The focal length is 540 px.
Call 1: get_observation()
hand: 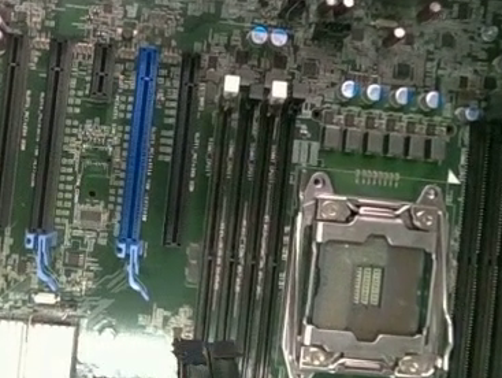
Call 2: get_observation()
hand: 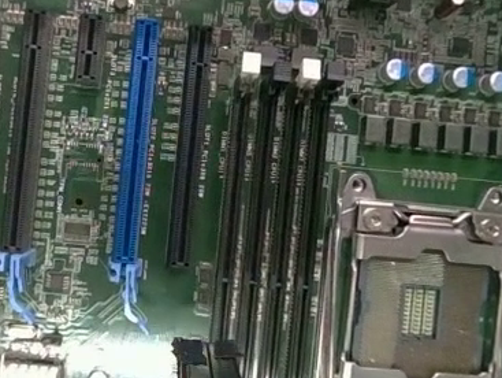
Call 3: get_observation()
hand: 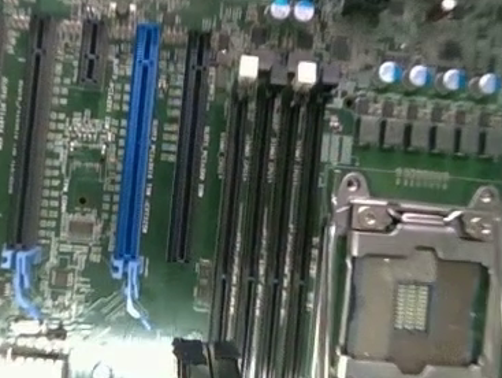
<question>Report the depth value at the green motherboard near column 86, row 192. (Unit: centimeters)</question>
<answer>Estimated at 21 cm.</answer>
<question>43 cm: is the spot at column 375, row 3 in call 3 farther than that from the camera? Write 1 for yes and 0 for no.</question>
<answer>0</answer>
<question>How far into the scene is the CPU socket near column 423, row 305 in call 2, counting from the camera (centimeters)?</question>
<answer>Its depth is about 22 cm.</answer>
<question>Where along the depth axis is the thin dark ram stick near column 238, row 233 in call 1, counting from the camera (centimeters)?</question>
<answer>It's 26 cm away.</answer>
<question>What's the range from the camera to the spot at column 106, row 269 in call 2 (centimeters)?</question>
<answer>Close to 20 cm.</answer>
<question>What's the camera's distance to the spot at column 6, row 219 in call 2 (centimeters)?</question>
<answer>Its depth is about 19 cm.</answer>
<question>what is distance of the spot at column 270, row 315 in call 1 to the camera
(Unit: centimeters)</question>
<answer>Close to 26 cm.</answer>
